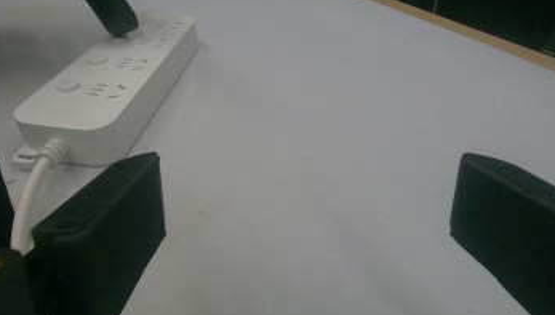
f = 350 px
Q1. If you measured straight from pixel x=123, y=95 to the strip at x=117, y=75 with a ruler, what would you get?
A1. 1.2 in or so.

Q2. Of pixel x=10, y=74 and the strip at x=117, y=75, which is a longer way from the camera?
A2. It would be pixel x=10, y=74.

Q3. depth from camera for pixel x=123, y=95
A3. It's 9.4 in away.

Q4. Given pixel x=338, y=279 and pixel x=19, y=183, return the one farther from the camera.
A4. It's pixel x=19, y=183.

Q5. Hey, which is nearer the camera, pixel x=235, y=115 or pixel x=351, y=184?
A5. It looks like pixel x=351, y=184 is nearer.

